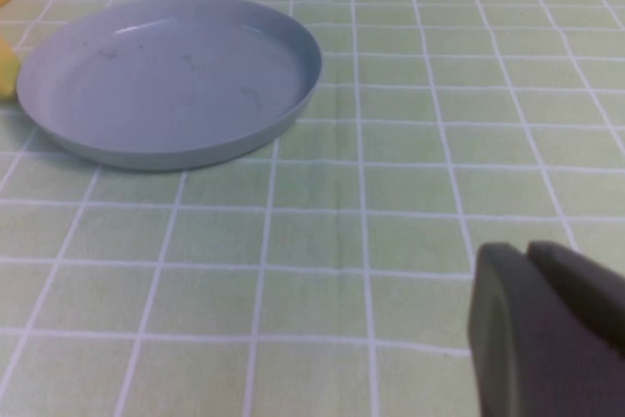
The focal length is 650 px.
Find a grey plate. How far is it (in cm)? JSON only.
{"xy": [175, 82], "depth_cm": 42.7}
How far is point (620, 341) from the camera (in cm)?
8.5
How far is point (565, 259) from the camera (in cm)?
10.7
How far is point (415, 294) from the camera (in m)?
0.299
